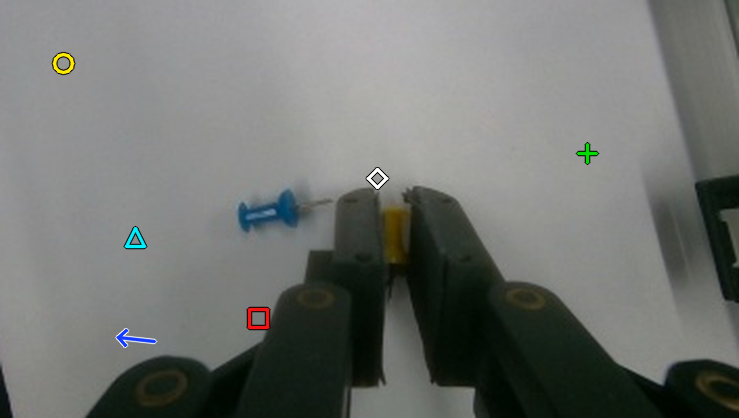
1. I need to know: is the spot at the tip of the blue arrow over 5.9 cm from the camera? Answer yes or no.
Yes.
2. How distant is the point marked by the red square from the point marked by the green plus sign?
9.0 cm.
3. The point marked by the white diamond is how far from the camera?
11.1 cm.
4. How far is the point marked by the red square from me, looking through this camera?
11.3 cm.
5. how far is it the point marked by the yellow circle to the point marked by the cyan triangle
4.8 cm.
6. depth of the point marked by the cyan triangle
11.2 cm.
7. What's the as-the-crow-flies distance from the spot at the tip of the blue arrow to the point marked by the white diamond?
7.7 cm.
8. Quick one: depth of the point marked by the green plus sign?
11.1 cm.
